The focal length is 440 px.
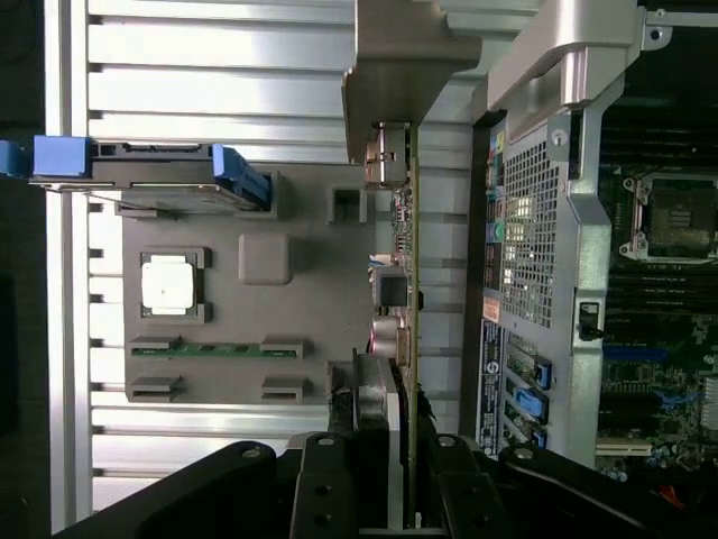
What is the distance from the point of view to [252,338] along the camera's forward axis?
0.389 m

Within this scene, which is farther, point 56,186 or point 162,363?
point 162,363

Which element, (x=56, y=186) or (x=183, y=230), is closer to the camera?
(x=56, y=186)

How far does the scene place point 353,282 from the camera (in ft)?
1.276

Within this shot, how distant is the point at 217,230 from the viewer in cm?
38.1

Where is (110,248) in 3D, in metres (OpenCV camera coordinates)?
(-0.220, -0.023, 0.389)

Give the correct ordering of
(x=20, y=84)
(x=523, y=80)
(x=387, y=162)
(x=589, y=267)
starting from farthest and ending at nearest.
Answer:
(x=20, y=84) → (x=523, y=80) → (x=589, y=267) → (x=387, y=162)

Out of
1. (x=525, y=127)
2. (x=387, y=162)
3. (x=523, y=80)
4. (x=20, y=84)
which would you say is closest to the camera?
(x=387, y=162)

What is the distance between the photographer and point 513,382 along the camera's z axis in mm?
352

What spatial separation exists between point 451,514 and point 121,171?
0.229m

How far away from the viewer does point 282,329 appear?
38.9cm

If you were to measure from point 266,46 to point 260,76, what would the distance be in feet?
0.086

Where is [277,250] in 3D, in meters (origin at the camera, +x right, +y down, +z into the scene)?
(-0.044, -0.013, 0.244)

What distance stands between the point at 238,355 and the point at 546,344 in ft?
0.776

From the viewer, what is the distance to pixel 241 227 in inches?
15.00

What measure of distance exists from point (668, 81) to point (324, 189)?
0.267 m

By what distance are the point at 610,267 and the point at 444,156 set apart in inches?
6.74

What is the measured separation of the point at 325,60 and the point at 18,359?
4.647ft

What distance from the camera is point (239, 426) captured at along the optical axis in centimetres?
39.9

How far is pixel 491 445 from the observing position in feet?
1.256

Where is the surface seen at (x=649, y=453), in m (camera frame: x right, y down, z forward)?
(0.248, 0.152, 0.372)

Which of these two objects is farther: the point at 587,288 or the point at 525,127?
the point at 525,127

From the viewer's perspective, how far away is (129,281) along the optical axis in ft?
1.253
